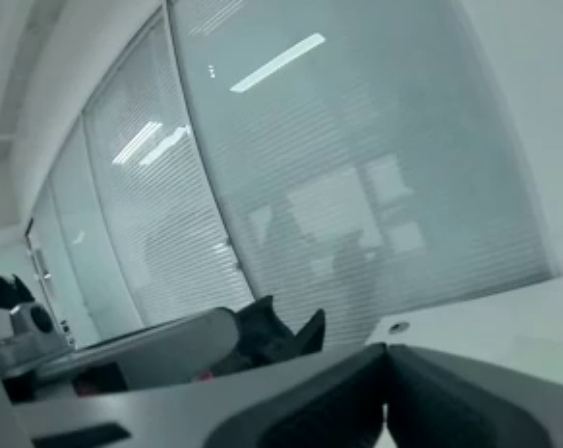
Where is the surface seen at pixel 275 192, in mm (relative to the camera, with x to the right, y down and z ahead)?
(-23, -114, 1080)

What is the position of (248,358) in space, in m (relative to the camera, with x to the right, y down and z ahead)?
(-0.091, 0.322, 0.712)

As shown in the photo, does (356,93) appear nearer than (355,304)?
Yes

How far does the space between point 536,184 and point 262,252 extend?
0.98 meters

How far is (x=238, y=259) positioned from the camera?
126.4cm

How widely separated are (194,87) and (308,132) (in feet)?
2.01

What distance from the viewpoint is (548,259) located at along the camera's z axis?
58.4 centimetres

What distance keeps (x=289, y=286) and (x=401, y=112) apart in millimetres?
756

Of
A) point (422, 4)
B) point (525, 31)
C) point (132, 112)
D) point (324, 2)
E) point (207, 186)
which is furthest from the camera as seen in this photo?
point (132, 112)

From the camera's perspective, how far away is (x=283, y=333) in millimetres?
871

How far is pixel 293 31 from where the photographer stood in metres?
0.91

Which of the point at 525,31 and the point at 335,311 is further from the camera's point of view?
the point at 335,311

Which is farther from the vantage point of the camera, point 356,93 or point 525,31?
point 356,93

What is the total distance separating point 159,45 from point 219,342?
158.0 cm

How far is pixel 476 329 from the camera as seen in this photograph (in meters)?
0.57

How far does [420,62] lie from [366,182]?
0.40 m

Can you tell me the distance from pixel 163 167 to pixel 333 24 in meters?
1.00

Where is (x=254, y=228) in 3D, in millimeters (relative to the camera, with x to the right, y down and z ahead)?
(-105, 19, 1180)

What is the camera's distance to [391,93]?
0.76 m

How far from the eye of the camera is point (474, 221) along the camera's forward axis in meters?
0.70

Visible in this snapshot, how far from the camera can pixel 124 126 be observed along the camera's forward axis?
159.5 centimetres

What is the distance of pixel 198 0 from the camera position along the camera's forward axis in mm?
1150

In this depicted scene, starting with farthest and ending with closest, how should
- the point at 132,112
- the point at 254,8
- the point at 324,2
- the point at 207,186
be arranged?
1. the point at 132,112
2. the point at 207,186
3. the point at 254,8
4. the point at 324,2
